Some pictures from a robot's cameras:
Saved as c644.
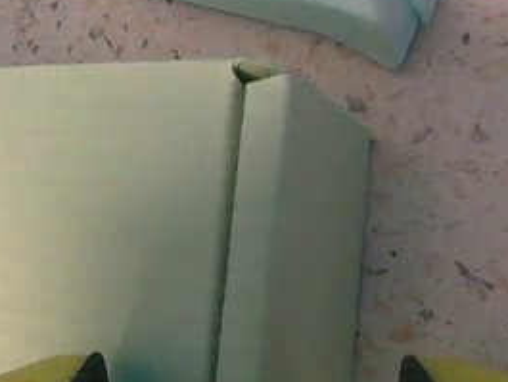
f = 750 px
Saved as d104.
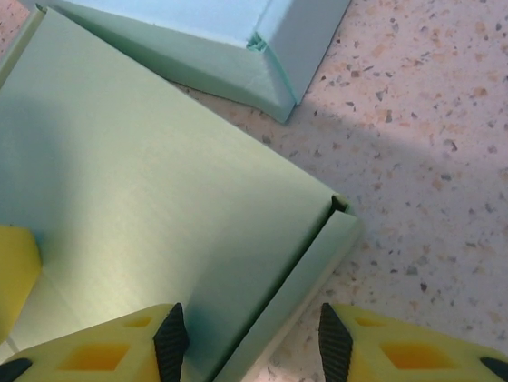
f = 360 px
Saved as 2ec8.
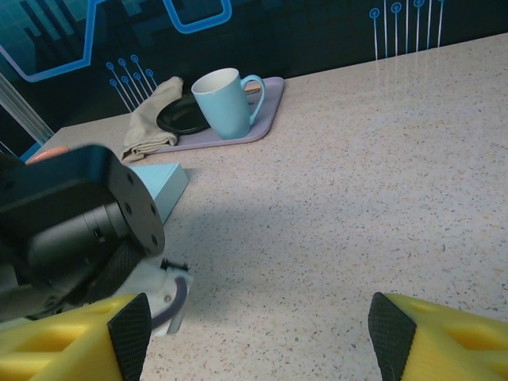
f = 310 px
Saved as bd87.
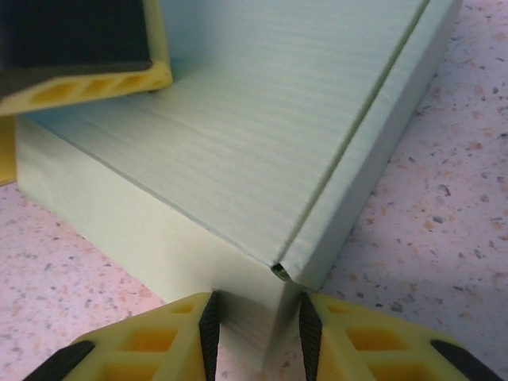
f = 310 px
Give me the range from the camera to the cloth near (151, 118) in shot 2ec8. It's roughly 0.658 m from the lens.
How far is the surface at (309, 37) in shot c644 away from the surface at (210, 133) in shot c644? Roughly 0.045 m in a straight line.
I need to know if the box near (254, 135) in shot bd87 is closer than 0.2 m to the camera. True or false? True.
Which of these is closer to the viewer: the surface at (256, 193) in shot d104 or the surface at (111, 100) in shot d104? That's the surface at (256, 193) in shot d104.
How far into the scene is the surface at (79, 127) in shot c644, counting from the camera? Roughly 0.104 m from the viewpoint.
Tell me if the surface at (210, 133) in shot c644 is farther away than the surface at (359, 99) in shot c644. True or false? False.
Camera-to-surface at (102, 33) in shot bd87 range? Approximately 0.070 m.
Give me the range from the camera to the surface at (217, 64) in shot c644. 0.098 m, roughly.
